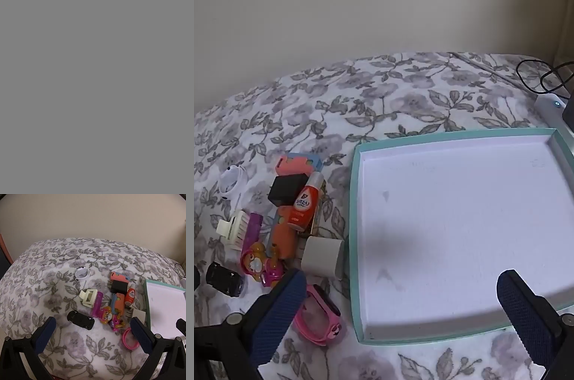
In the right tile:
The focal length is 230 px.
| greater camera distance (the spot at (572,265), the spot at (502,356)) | spot at (572,265) |
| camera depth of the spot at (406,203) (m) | 0.272 |
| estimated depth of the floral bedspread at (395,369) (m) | 0.178 |
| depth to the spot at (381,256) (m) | 0.244 |
